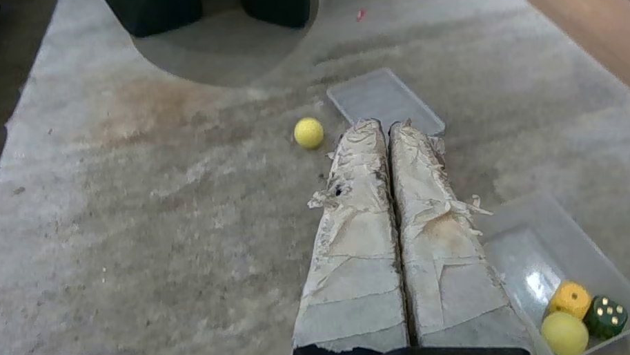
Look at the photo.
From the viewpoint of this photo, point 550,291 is 73 cm away.
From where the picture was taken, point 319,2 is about 145 cm away.
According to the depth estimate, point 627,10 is 125 cm from the camera.
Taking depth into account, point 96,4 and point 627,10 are 174 cm apart.
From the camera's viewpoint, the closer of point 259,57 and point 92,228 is point 92,228.
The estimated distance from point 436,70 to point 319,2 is 52 cm.
